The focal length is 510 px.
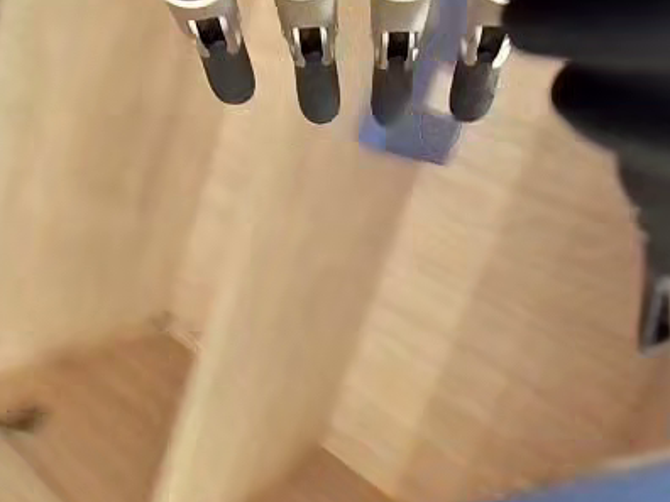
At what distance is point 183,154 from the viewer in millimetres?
643

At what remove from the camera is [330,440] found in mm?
666

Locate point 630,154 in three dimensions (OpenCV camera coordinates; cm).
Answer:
(4.8, -1.6, 7.9)

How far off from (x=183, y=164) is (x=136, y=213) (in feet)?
0.27

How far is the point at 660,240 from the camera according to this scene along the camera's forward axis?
102mm

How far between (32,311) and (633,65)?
0.63m

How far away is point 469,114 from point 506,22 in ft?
0.44

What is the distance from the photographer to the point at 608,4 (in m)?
0.06

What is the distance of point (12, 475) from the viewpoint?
0.55m

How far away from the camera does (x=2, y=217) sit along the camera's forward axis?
0.52 metres

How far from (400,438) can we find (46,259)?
431mm

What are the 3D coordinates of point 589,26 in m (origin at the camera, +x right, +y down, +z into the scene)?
(0.032, -0.028, 0.060)

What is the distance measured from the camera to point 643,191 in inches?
3.51

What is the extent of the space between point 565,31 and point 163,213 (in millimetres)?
645

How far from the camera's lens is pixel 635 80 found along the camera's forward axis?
0.07 m

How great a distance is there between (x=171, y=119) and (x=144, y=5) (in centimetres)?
12.8

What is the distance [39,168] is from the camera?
0.52 metres

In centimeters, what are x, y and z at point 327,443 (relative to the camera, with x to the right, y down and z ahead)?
(-0.7, 24.0, 66.8)
